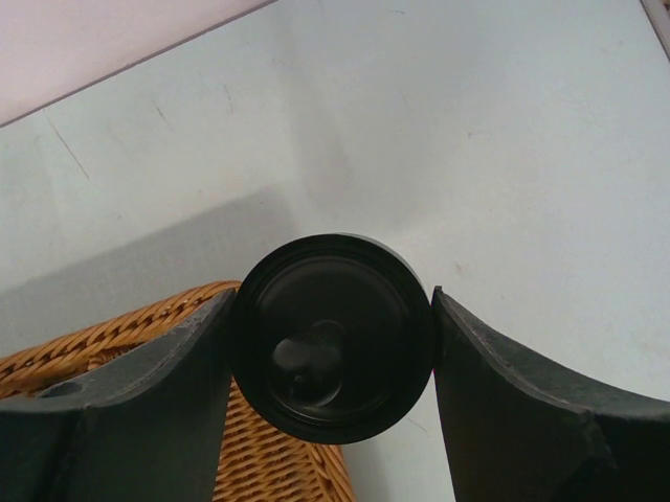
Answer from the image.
**Question:** Is point (554,380) farther from the camera than point (551,189)?
**Answer:** no

**Question:** How distant is point (236,406) from point (554,380) (meters)?
**Answer:** approximately 0.271 meters

**Question:** What is the distance between the camera and point (236,406) (meters)?
**Answer:** approximately 0.313 meters

**Question:** How far does the camera sit from point (521,200) (meters)?
**Answer:** approximately 0.296 meters

**Question:** ok so point (486,436) and point (537,104), which one is further away from the camera in this shot
**Answer:** point (537,104)

